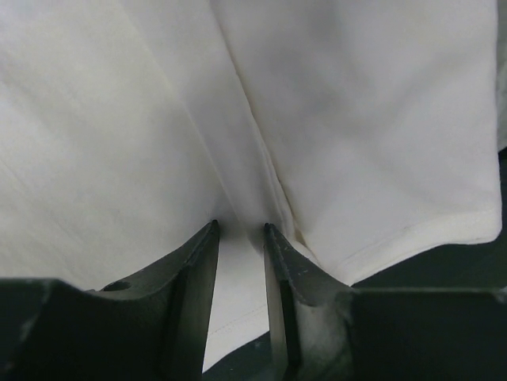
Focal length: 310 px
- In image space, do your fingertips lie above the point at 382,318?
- Yes
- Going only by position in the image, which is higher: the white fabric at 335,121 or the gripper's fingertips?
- The white fabric at 335,121
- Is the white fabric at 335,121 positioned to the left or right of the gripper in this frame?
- Right
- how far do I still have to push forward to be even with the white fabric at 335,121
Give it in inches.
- Approx. 1.1 inches
